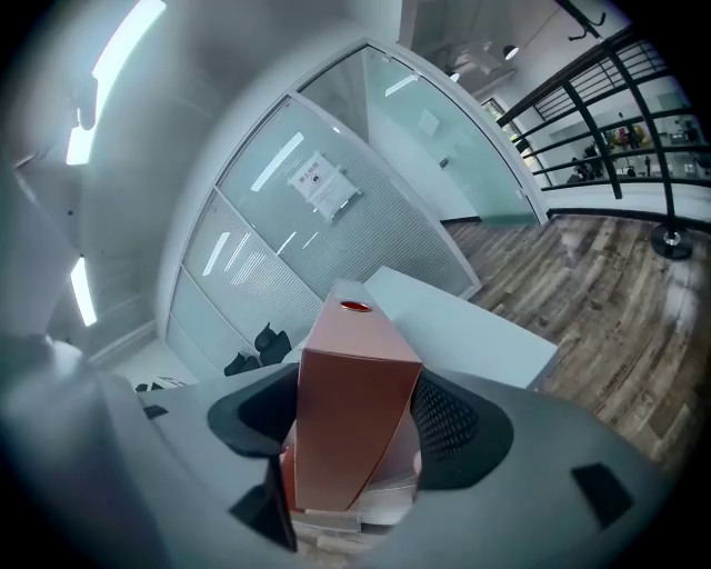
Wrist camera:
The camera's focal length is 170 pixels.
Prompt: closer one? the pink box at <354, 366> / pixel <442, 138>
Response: The pink box at <354, 366> is in front.

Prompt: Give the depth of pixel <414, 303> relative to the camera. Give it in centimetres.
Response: 40.6 centimetres or so.

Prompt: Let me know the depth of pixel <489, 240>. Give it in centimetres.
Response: About 156.8 centimetres.

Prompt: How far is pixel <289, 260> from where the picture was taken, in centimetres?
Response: Roughly 138.5 centimetres from the viewpoint.

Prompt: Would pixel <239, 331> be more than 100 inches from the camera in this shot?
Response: no

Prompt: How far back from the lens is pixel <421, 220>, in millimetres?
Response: That's 1188 millimetres.

